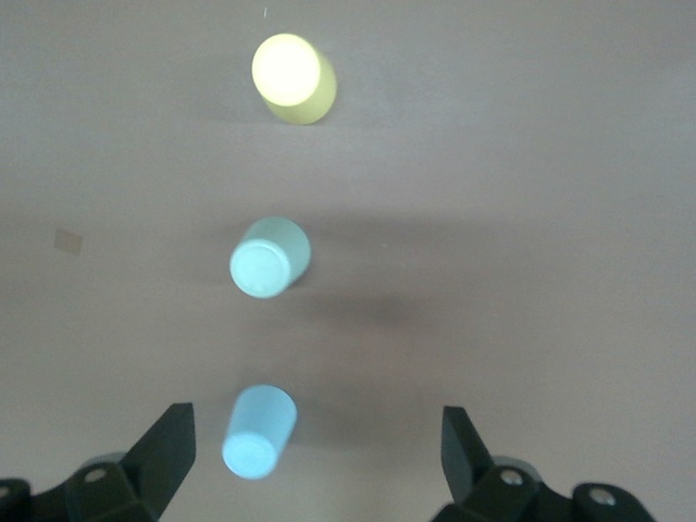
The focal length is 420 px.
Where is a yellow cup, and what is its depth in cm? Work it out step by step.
Location: (291, 76)
Edge pixels: (267, 105), (320, 52)
Apparent span = sqrt((320 - 267)^2 + (105 - 52)^2) = 75 px
True span: about 6.1 cm
Distance = focal length * true span / apparent span = 420 * 6.1 / 75 = 34.2 cm
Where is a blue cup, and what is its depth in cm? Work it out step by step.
Location: (259, 432)
Edge pixels: (240, 477), (275, 387)
Apparent span = sqrt((275 - 240)^2 + (477 - 387)^2) = 97 px
True span: about 10.3 cm
Distance = focal length * true span / apparent span = 420 * 10.3 / 97 = 44.6 cm
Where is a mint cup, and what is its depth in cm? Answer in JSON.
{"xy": [270, 258], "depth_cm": 38.2}
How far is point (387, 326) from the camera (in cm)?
48.8
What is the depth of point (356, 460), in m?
0.534
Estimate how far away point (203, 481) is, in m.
0.546
